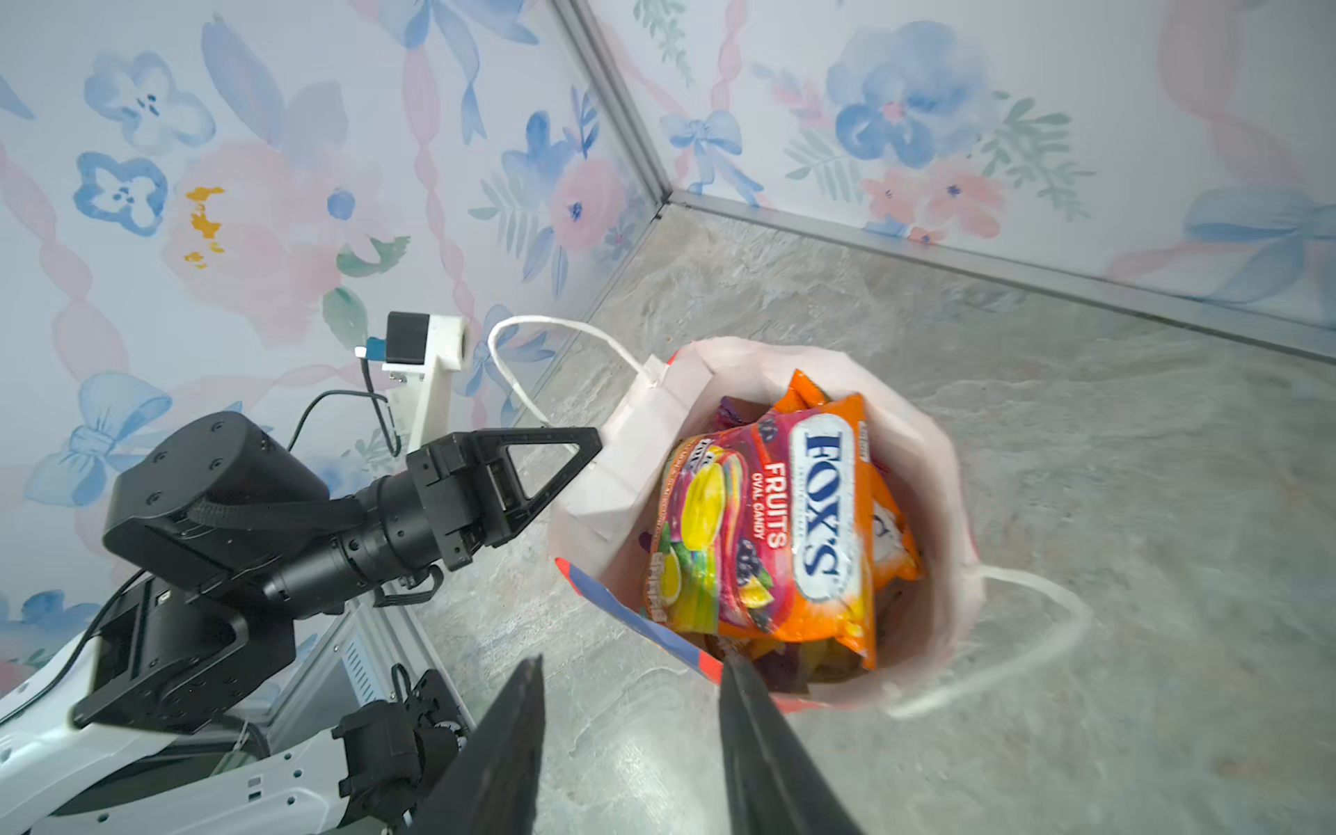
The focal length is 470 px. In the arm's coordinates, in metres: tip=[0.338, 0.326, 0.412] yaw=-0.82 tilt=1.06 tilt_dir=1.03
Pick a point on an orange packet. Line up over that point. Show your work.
Orange packet: at (893, 535)
Going straight down, the gripper lands at: (829, 700)
Gap right in the picture ~ 0.068 m
Gap up in the picture ~ 0.075 m
Picture right, in the arm's axes = (cos(yaw), sin(yaw)) = (cos(-0.82), sin(-0.82)) = (0.682, -0.731)
Picture up, in the arm's axes = (-sin(yaw), cos(yaw)) = (0.731, 0.682)
Move = gap right * picture right + gap up * picture up = 0.068 * (0.682, -0.731) + 0.075 * (0.731, 0.682) = (0.101, 0.001) m
Goal = tip + move = (0.338, 0.326) + (0.101, 0.001) = (0.439, 0.327) m
Length of the move = sqrt(0.101**2 + 0.001**2) = 0.101 m
Already lined up (within 0.02 m)? 0.101 >= 0.02, so no
